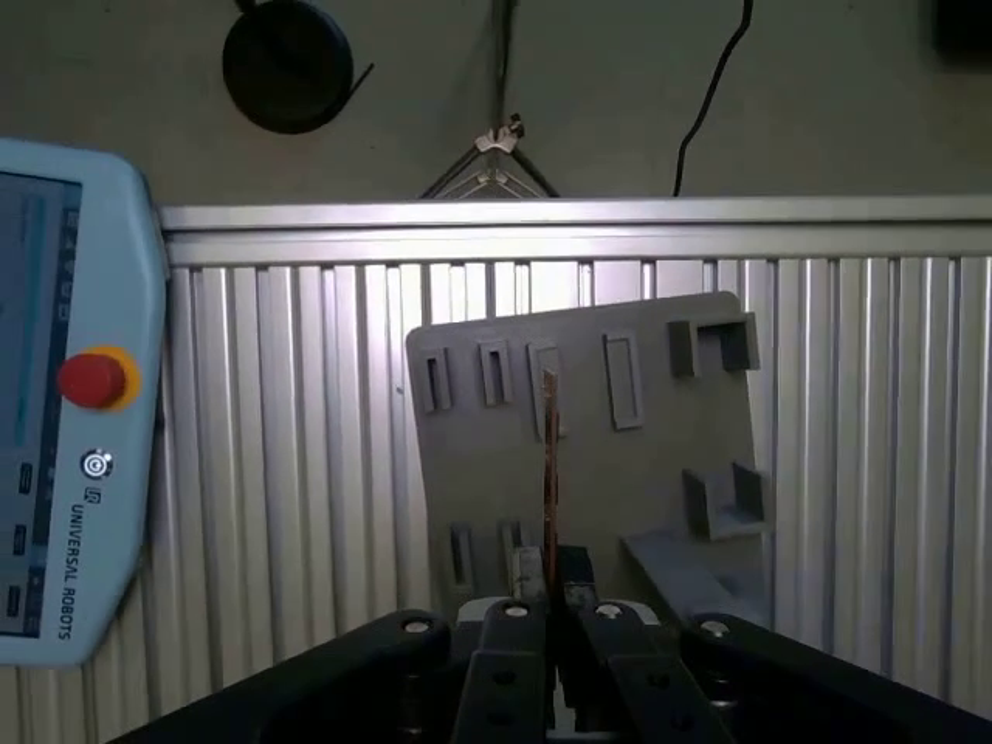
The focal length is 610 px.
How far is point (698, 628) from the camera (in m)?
0.115
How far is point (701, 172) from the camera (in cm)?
115.8
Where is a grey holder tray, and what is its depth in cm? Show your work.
Pixel: (659, 479)
Edges: (425, 489), (752, 455)
Size in pixels = √((752 − 425)² + (489 − 455)²) = 329 px
Real size ≈ 20.5 cm
Distance = focal length × real size ÷ size in pixels = 610 × 20.5 ÷ 329 = 38.0 cm
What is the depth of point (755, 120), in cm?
115.8
